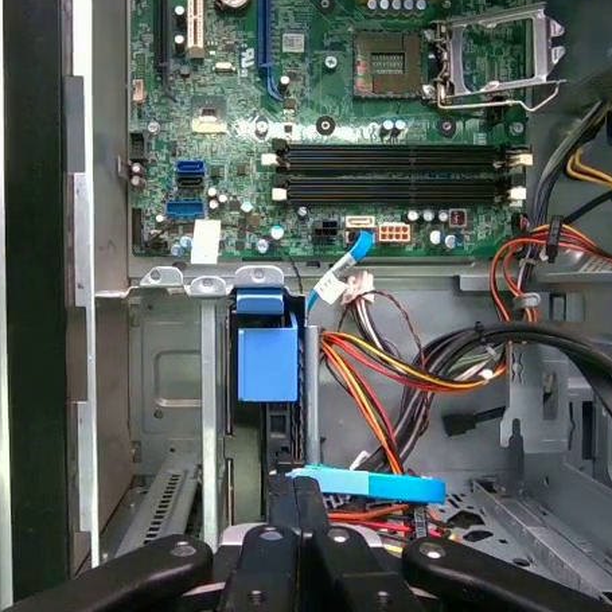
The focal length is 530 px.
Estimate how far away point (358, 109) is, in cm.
32.7
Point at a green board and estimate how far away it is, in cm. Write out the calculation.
Position in the image: (199, 108)
Opposite edges: (131, 112), (522, 112)
Size in pixels = 522 - 131 = 391 px
True size ≈ 24.1 cm
Depth = focal length * true size / size in pixels = 530 * 24.1 / 391 = 32.7 cm
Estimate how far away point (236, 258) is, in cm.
33.2
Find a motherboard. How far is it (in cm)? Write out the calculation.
Position in the image: (292, 124)
Opposite edges: (131, 112), (525, 112)
Size in pixels = 525 - 131 = 394 px
True size ≈ 24.3 cm
Depth = focal length * true size / size in pixels = 530 * 24.3 / 394 = 32.7 cm
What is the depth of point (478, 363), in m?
0.320
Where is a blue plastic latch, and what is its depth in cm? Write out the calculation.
Position in the image: (268, 362)
Opposite edges: (268, 328), (268, 401)
Size in pixels = 401 - 328 = 73 px
True size ≈ 2.6 cm
Depth = focal length * true size / size in pixels = 530 * 2.6 / 73 = 18.9 cm
